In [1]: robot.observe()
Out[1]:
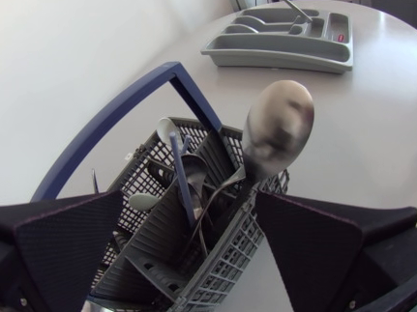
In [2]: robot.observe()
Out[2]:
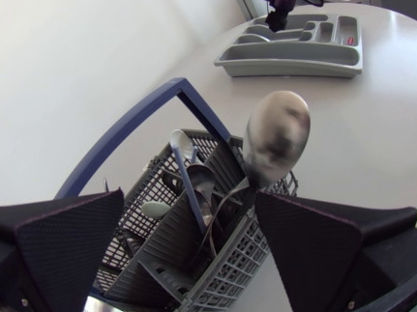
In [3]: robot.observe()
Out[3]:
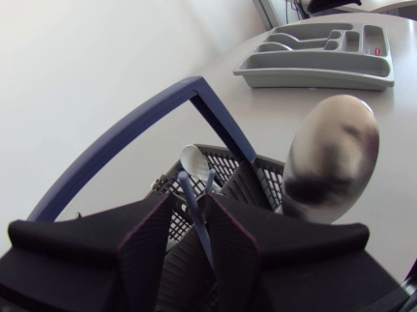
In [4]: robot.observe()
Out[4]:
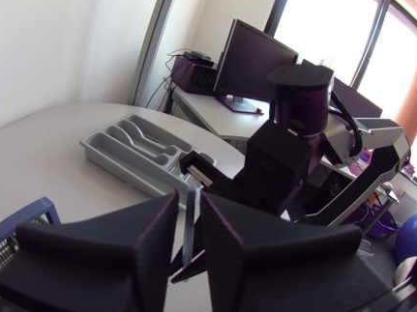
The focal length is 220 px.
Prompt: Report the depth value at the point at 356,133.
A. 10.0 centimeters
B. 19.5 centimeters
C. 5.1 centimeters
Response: B

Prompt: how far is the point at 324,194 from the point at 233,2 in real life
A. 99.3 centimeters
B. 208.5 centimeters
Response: B

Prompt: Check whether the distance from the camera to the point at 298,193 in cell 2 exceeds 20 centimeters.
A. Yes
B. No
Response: A

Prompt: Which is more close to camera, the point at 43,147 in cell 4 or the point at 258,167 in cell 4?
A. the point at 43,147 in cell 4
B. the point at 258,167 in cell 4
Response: B

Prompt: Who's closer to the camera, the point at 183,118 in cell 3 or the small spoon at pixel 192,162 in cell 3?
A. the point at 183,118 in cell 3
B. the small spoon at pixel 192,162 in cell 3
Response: B

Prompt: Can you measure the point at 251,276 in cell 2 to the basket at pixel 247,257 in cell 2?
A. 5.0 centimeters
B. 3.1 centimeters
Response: A

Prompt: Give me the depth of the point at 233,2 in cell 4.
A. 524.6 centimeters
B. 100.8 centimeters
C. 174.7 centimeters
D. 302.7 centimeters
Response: C

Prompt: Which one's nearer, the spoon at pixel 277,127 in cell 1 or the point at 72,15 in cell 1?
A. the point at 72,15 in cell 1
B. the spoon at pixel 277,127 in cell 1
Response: B

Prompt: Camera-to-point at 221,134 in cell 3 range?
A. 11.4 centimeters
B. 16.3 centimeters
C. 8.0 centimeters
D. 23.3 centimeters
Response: B

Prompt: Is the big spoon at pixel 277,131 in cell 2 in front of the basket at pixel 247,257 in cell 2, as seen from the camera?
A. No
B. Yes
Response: B

